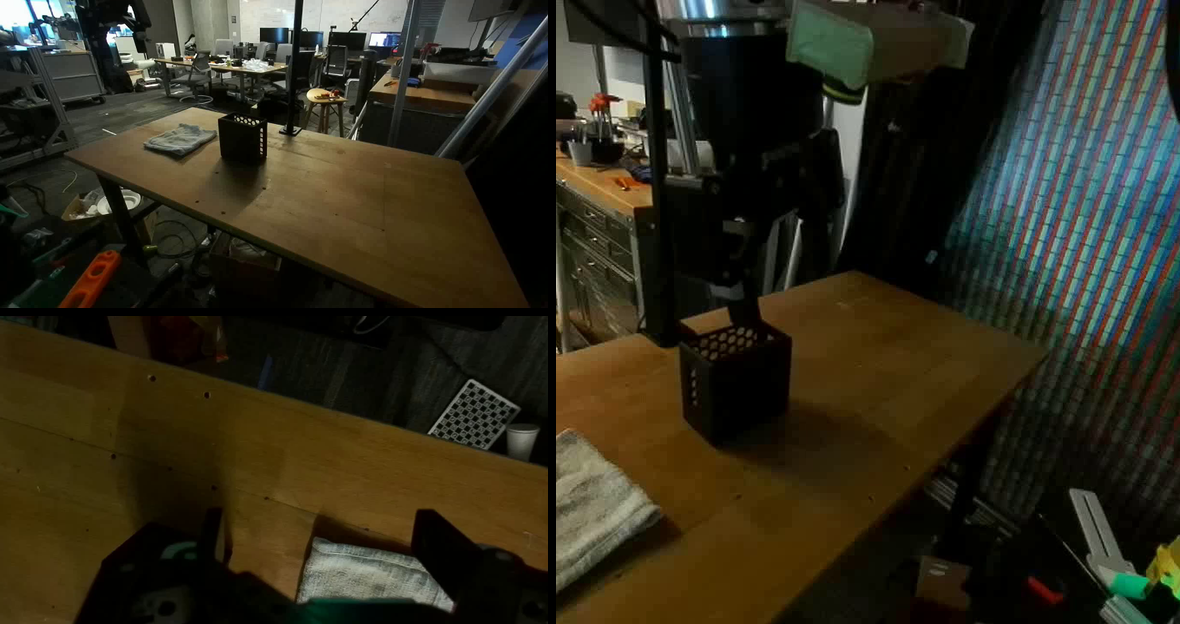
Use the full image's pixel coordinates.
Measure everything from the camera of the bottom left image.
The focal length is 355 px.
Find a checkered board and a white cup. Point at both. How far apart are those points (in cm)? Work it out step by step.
Checkered board: at (474, 416), depth ≈ 118.5 cm
White cup: at (522, 440), depth ≈ 112.1 cm
Offset in the image plane ≈ 14.1 cm
Depth offset = 118.5 - 112.1 = 6.4 cm
Distance = √(offset in the image plane² + depth offset²) = √(14.1² + 6.4²) = 15.5 cm
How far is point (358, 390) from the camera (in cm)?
123.4
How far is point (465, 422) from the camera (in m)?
1.194
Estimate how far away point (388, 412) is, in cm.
123.3
